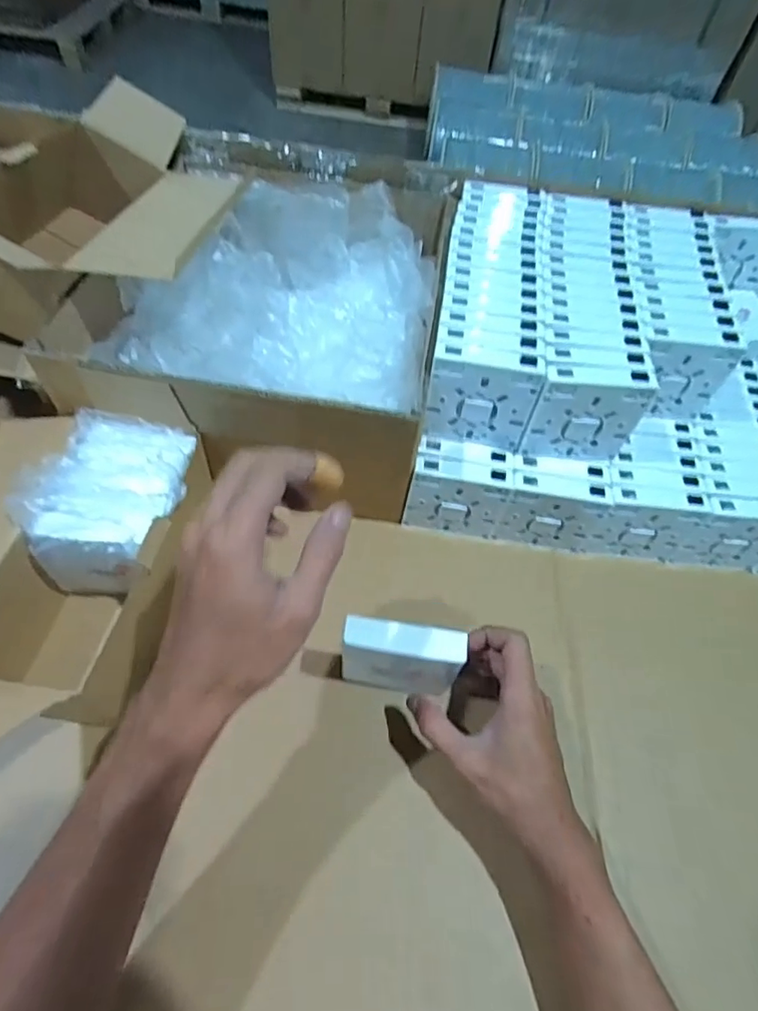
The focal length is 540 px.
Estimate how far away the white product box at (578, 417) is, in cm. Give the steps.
Endpoints: (517, 452), (653, 374)
True size ≈ 13.0 cm
Size in the image = √((653 - 517)² + (452 - 374)²) = 157 px
Distance = focal length × true size / size in the image = 540 × 13.0 / 157 = 44.7 cm
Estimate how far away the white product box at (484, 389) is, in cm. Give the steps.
Endpoints: (428, 381), (536, 403)
True size ≈ 9.2 cm
Size in the image = √((536 - 428)² + (403 - 381)²) = 110 px
Distance = focal length × true size / size in the image = 540 × 9.2 / 110 = 45.2 cm
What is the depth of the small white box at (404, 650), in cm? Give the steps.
Endpoints: (341, 646), (465, 665)
True size ≈ 9.4 cm
Size in the image = √((465 - 341)² + (665 - 646)²) = 125 px
Distance = focal length × true size / size in the image = 540 × 9.4 / 125 = 40.6 cm
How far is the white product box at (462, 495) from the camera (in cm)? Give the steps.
Endpoints: (411, 479), (511, 498)
True size ≈ 9.3 cm
Size in the image = √((511 - 411)² + (498 - 479)²) = 102 px
Distance = focal length × true size / size in the image = 540 × 9.3 / 102 = 49.2 cm
